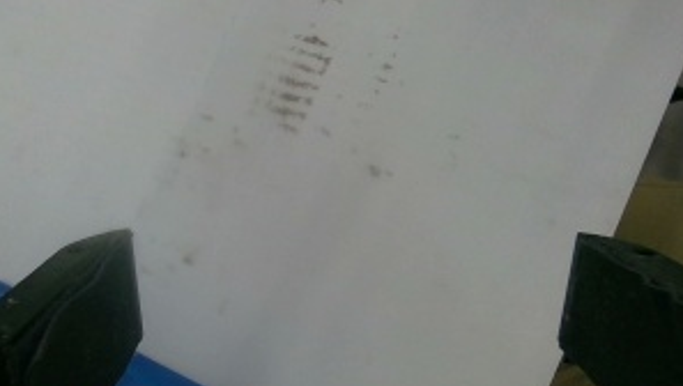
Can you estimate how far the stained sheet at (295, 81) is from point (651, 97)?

0.243 m

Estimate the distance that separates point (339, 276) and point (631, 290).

0.270 m

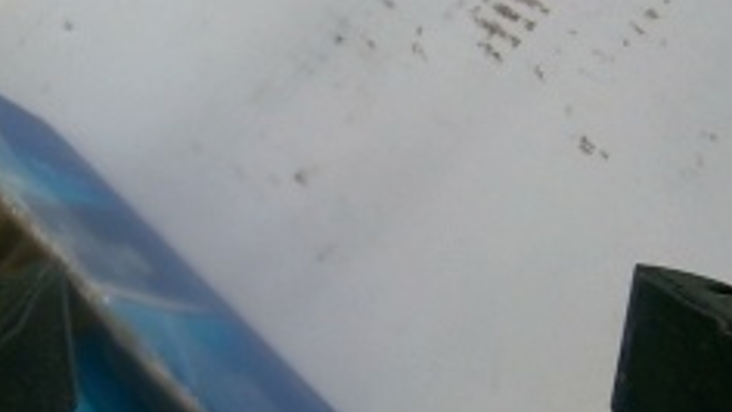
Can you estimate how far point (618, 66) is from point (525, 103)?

0.050 m

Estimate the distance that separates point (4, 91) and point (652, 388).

0.364 m

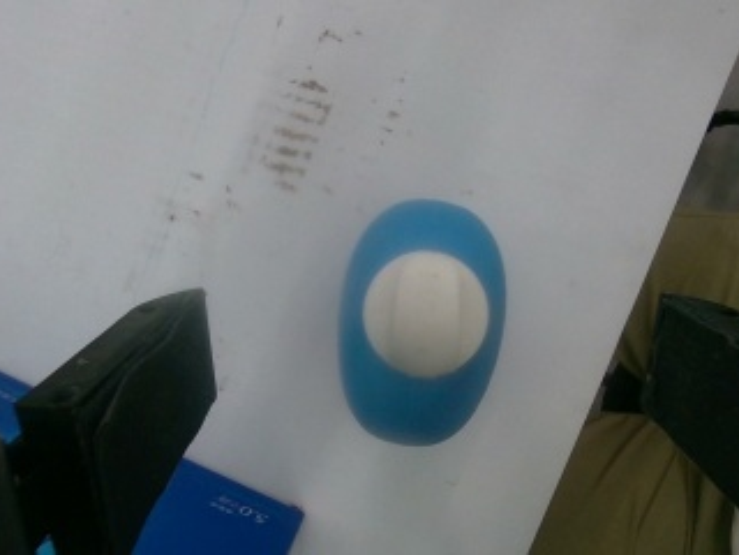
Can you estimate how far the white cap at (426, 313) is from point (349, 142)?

0.218 m

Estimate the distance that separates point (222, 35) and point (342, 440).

0.273 m

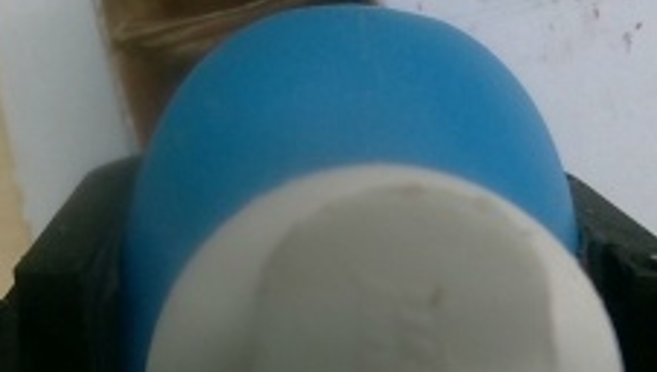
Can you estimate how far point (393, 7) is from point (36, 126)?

0.248 m

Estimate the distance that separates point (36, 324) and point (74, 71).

0.370 m

